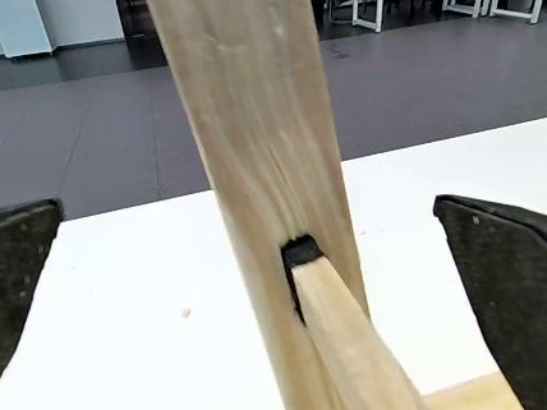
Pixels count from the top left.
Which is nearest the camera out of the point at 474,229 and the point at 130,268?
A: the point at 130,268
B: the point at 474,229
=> B: the point at 474,229
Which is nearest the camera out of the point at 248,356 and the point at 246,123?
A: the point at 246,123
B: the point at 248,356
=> A: the point at 246,123
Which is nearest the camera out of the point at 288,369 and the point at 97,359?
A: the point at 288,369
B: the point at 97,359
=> A: the point at 288,369
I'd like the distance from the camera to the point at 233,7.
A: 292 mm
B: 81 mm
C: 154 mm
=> B: 81 mm
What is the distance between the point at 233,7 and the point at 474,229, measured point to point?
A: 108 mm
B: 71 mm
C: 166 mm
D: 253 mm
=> B: 71 mm
